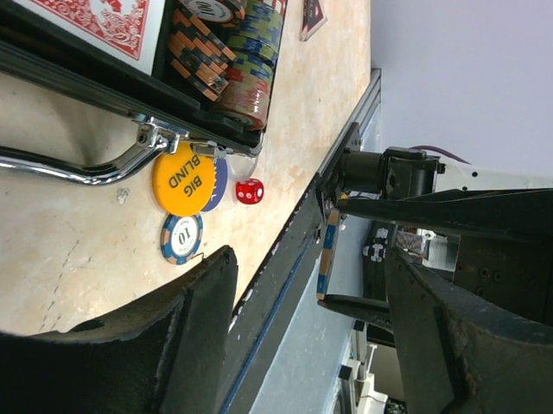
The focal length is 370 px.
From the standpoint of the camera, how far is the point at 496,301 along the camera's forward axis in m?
0.16

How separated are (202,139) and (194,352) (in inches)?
5.32

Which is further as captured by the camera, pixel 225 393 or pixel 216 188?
pixel 225 393

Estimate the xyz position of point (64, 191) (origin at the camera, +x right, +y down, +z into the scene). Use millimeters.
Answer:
(-95, -7, 175)

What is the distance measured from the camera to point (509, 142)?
0.73m

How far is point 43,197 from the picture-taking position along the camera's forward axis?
0.549 ft

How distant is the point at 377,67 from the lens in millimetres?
767

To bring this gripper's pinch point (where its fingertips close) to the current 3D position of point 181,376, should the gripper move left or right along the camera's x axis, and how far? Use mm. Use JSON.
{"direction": "left", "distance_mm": 36}

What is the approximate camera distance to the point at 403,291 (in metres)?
0.12

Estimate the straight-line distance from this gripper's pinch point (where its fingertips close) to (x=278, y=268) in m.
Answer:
0.27

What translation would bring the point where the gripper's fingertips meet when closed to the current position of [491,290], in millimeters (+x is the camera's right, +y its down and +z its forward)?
(88, 20, 18)

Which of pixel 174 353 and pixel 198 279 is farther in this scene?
pixel 198 279

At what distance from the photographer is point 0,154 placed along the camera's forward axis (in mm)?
142

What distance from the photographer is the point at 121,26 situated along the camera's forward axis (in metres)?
0.15

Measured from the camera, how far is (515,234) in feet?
0.43

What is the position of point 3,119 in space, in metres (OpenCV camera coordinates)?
(-0.102, -0.033, 0.149)

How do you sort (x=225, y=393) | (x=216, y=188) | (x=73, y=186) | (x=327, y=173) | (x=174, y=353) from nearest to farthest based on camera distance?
(x=174, y=353) < (x=73, y=186) < (x=216, y=188) < (x=225, y=393) < (x=327, y=173)

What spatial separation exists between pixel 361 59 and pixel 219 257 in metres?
0.58

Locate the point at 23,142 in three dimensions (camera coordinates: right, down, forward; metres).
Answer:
(-0.100, -0.026, 0.157)

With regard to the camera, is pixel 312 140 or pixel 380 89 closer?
pixel 312 140

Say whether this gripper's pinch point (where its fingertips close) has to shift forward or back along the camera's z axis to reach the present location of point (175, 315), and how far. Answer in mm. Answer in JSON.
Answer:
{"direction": "back", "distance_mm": 62}

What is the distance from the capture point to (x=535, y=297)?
14.7 centimetres

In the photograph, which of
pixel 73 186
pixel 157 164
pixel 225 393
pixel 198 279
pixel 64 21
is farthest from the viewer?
pixel 225 393

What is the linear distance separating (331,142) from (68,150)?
405 millimetres

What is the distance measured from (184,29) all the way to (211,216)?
0.454 ft

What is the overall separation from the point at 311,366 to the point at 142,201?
0.47 meters

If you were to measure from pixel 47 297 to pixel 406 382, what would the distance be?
15.7cm
